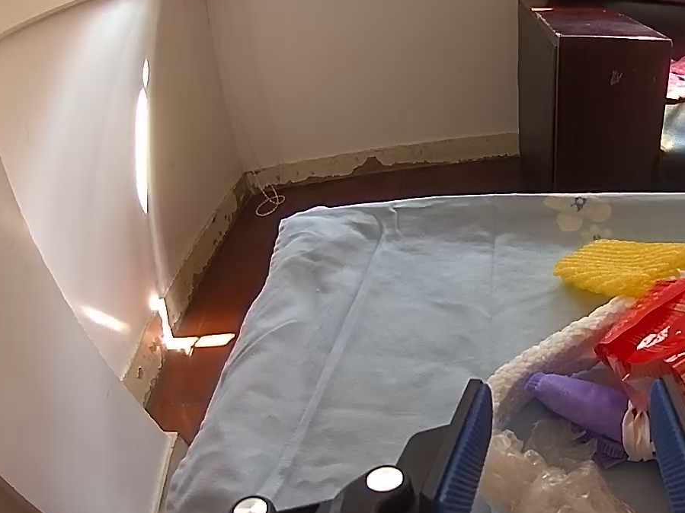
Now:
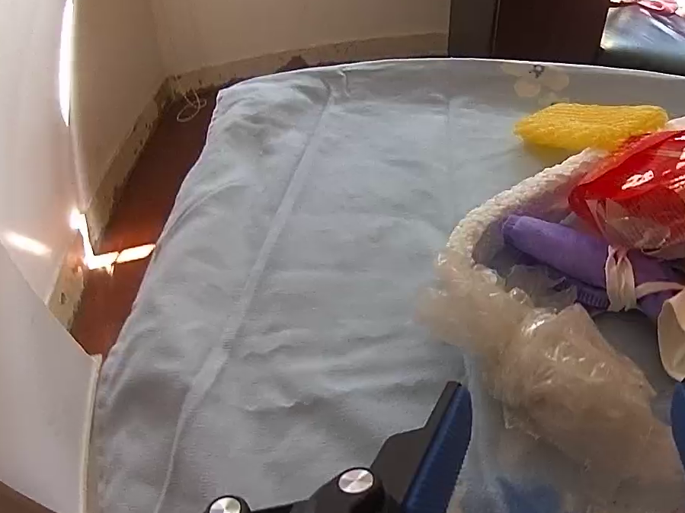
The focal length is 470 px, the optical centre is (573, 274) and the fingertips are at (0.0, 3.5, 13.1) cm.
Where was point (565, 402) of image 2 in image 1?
out of view
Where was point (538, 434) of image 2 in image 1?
out of view
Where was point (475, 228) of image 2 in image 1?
[502, 385]
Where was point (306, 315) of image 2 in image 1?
[353, 452]
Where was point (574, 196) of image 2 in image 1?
[599, 350]
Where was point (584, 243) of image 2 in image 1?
[604, 400]
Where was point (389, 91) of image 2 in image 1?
[438, 229]
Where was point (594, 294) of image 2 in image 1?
[613, 446]
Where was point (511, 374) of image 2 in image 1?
out of view
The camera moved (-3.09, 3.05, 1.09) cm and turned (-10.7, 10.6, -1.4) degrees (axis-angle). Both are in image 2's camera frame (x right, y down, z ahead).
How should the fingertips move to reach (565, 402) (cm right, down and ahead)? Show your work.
Match in image 1: out of view, so can't triangulate
Depth by eye ≈ 14.4 cm
Right of the camera = (x − centre x) × depth / focal length = (565 − 573) × 14.4 / 470 = -0.2 cm
Down from the camera = (y − centre y) × depth / focal length = (402 − 274) × 14.4 / 470 = 3.9 cm
From the fingertips = (right, down, depth) − fingertips = (-0.2, 3.9, 14.4) − (0.0, 3.5, 13.1) = (-0.2, 0.4, 1.3) cm
Between the fingers? maybe
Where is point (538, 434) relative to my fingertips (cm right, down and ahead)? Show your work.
Match in image 1: out of view, so can't triangulate
Depth by eye ≈ 16.0 cm
Right of the camera ≈ -1.2 cm
Down from the camera ≈ 5.7 cm
From the fingertips = (right, down, depth) − fingertips = (-1.2, 5.7, 16.0) − (0.0, 3.5, 13.1) = (-1.2, 2.2, 2.9) cm
Between the fingers? no
